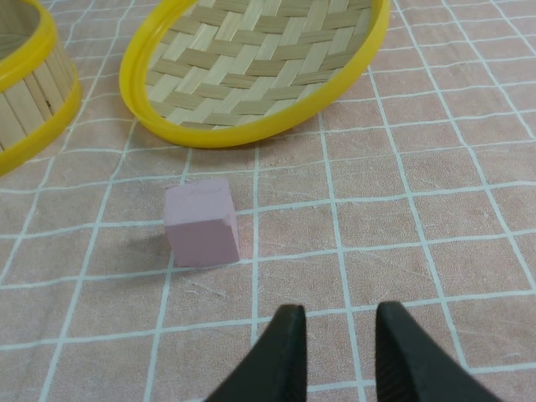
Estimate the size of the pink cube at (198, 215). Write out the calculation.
Actual size ≈ 4.7 cm
Endpoints: (194, 181), (206, 265)
Size in pixels = √((206 − 194)² + (265 − 181)²) = 85 px
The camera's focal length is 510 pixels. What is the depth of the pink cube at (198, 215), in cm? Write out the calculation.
Distance = focal length × actual size ÷ size in pixels = 510 × 4.7 ÷ 85 = 28.2 cm
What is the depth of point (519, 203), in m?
0.303
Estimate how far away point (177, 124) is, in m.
0.379
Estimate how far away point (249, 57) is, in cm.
42.6
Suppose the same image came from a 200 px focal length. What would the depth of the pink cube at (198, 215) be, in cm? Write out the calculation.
Distance = focal length × actual size ÷ size in pixels = 200 × 4.7 ÷ 85 = 11.1 cm
